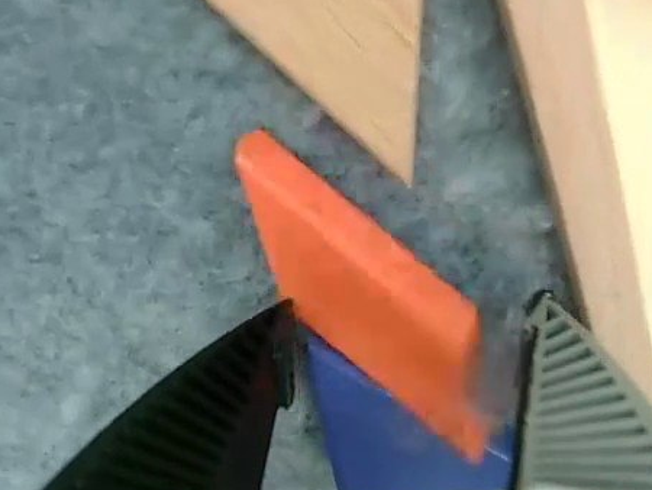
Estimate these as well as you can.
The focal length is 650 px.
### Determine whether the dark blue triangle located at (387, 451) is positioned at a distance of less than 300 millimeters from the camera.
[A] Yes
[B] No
A

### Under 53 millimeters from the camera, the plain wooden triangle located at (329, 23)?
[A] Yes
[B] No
B

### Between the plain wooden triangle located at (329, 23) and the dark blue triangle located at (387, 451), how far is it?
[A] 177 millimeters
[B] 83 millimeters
B

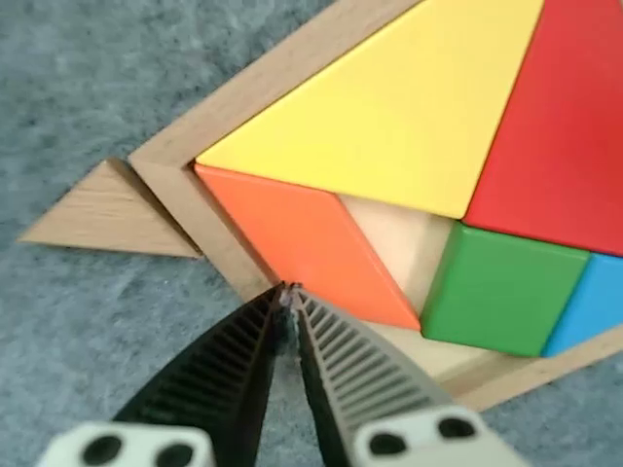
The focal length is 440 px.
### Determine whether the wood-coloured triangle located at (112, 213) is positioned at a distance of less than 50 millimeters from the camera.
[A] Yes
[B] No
B

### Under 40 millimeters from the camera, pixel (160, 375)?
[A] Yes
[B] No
B

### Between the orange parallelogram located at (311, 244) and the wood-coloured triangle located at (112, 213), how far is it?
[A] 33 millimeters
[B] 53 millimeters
B

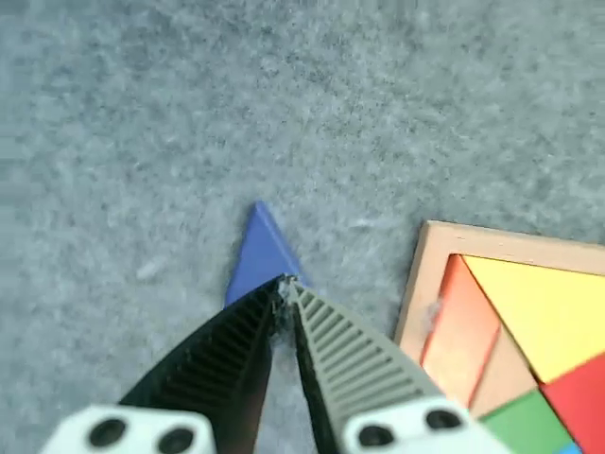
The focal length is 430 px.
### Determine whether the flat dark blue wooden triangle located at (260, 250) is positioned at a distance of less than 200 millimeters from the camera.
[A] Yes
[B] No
A

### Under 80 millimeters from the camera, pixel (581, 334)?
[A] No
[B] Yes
A

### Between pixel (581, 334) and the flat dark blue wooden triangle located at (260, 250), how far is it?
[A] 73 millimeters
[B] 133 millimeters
B

